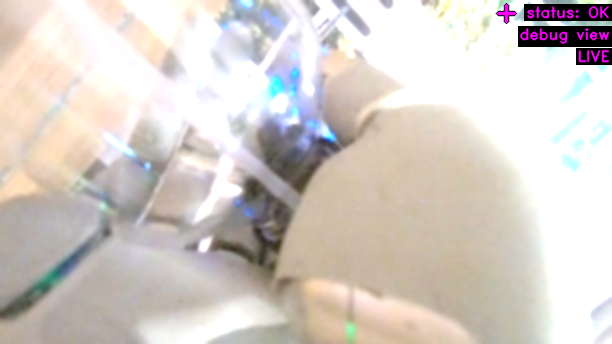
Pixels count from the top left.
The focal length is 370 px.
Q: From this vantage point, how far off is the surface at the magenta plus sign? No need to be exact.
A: 0.54m
